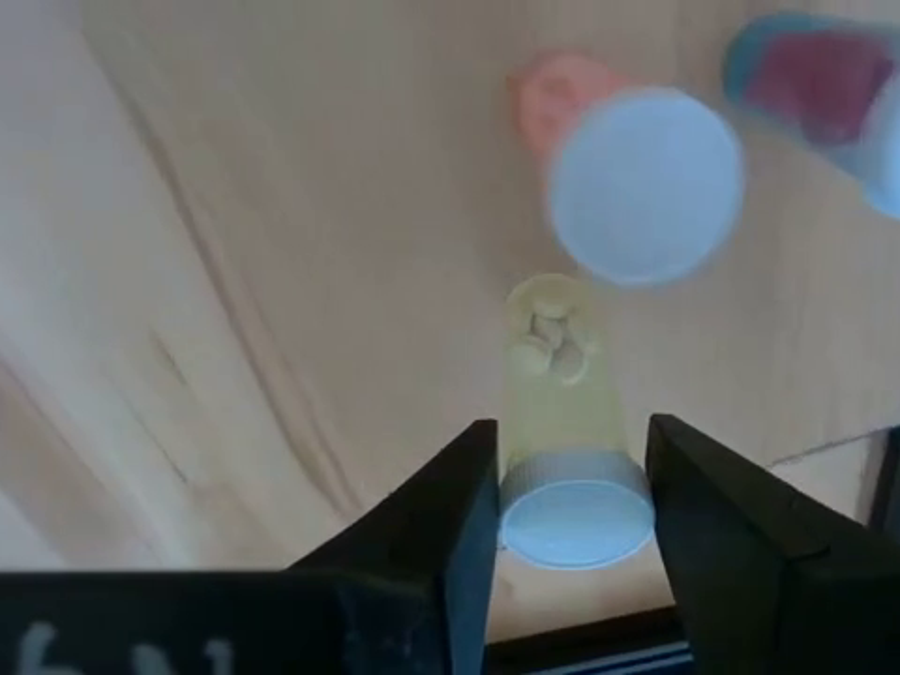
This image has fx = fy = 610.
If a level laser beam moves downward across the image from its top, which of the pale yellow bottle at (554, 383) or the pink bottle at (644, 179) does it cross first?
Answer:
The pink bottle.
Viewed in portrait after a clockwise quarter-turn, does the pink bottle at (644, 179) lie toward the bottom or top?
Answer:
Bottom.
